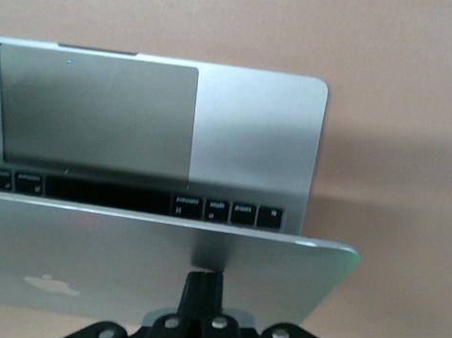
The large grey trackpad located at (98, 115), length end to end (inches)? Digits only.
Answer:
5.4
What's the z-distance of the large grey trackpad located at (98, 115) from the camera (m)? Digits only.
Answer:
0.253
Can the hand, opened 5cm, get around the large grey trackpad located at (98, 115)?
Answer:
no
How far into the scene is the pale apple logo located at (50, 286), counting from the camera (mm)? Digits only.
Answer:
208
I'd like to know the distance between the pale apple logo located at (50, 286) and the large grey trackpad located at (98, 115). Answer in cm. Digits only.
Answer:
11.2
